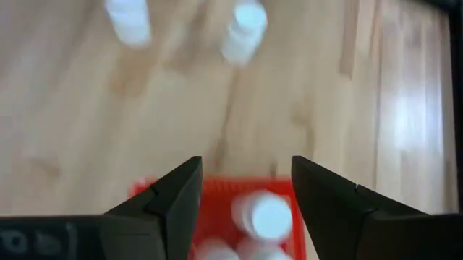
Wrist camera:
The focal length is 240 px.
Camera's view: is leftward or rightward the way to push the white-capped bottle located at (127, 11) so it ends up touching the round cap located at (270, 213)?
rightward
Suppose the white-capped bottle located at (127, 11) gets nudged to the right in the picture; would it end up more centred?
yes
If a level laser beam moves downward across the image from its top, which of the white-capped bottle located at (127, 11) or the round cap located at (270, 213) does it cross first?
the white-capped bottle
